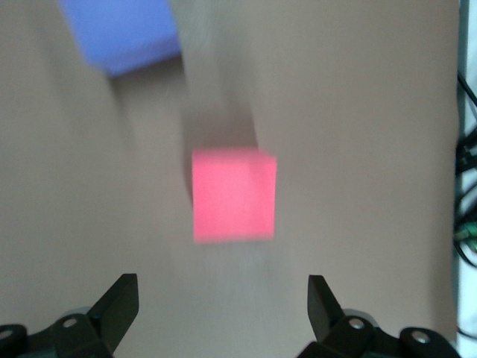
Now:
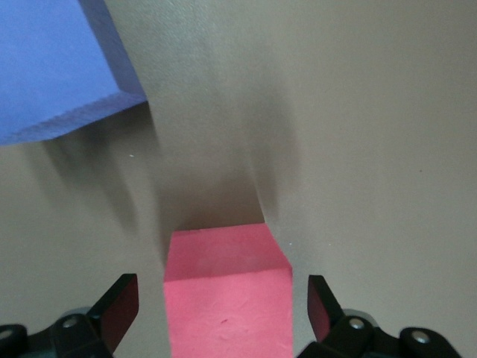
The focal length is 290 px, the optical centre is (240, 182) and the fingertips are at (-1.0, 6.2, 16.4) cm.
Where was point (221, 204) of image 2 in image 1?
[228, 131]
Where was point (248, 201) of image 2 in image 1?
[247, 131]
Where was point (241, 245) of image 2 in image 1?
[242, 151]
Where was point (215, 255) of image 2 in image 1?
[225, 153]
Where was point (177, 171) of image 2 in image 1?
[198, 105]
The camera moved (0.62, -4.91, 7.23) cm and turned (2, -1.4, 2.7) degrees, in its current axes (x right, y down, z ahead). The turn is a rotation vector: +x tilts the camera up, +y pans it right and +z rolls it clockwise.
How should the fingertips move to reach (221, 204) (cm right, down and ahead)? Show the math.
Match in image 1: (228, 131)
Lens distortion: small
With the camera's turn undone = (228, 131) rotated by (-2, 1.4, -2.7) degrees = (233, 142)
Parallax in y = 142 − 204 = -62 px
Pixels from centre = 142 − 182 = -40 px
Depth = (focal length × move down − pixels from centre × move ahead) / parallax = (290 × (-4.91) − (-40) × 7.23) / (-62) = (-1423.9 − (-289.2)) / (-62) = -1134.7 / (-62) = 18.3 cm
Right of the camera = (x − centre x) × depth / focal length = (221 − 240) × 18.3 / 290 = -1.2 cm
Down from the camera = (y − centre y) × depth / focal length = (204 − 182) × 18.3 / 290 = 1.4 cm
Offset = (right, down, depth) − fingertips = (-1.2, 1.4, 18.3) − (-1.0, 6.2, 16.4) = (-0.2, -4.8, 1.9) cm
Would the fingertips close on that exact spot? no
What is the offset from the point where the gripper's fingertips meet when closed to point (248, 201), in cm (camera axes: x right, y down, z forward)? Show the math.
Match in image 1: (247, 131)
Lens distortion: small
With the camera's turn undone = (247, 131) rotated by (-2, 1.4, -2.7) degrees = (252, 141)
Parallax in y = 141 − 201 = -60 px
Pixels from centre = 141 − 182 = -41 px
Depth = (focal length × move down − pixels from centre × move ahead) / parallax = (290 × (-4.91) − (-41) × 7.23) / (-60) = (-1423.9 − (-296.43)) / (-60) = -1127.47 / (-60) = 18.8 cm
Right of the camera = (x − centre x) × depth / focal length = (248 − 240) × 18.8 / 290 = 0.5 cm
Down from the camera = (y − centre y) × depth / focal length = (201 − 182) × 18.8 / 290 = 1.2 cm
Offset = (right, down, depth) − fingertips = (0.5, 1.2, 18.8) − (-1.0, 6.2, 16.4) = (1.5, -5.0, 2.4) cm
Would the fingertips close on that exact spot? no
